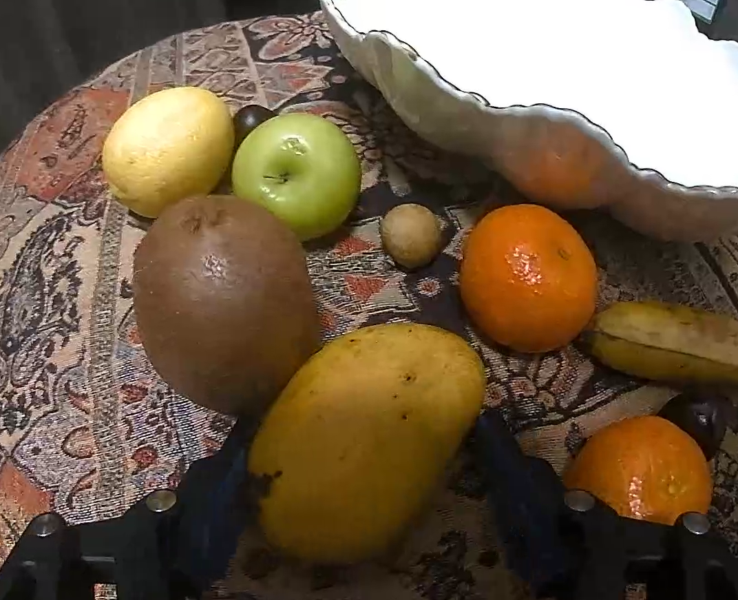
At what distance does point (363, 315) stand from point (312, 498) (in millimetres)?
72

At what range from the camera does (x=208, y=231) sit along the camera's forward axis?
0.093 metres

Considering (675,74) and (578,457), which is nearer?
(578,457)

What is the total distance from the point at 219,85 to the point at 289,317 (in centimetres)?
21.0

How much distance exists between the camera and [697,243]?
0.528 ft

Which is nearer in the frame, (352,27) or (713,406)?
(713,406)

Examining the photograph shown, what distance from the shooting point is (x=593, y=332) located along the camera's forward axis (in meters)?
0.126

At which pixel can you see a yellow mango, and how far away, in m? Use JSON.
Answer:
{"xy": [370, 441], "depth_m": 0.092}

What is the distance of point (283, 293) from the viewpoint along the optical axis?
9.7cm

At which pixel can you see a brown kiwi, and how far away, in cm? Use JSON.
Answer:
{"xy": [223, 302], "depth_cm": 8.8}

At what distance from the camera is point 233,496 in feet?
0.269

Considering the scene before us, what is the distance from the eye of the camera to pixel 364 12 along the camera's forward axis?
0.184 metres

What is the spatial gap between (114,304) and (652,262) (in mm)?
229

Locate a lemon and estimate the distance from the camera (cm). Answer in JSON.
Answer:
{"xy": [168, 150], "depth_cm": 14.1}

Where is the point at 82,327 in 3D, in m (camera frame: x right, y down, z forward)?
(-0.117, 0.011, 0.144)

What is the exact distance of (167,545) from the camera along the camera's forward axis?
6.3 centimetres

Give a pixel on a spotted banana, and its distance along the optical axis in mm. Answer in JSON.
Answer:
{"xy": [685, 344], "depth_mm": 113}

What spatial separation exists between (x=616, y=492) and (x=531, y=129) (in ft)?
0.324

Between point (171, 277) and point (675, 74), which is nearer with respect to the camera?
point (171, 277)

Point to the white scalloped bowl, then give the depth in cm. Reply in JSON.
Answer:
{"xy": [514, 146], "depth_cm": 11.8}

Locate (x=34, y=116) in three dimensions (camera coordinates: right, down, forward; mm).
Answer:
(-337, -188, 297)

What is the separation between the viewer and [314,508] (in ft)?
0.280
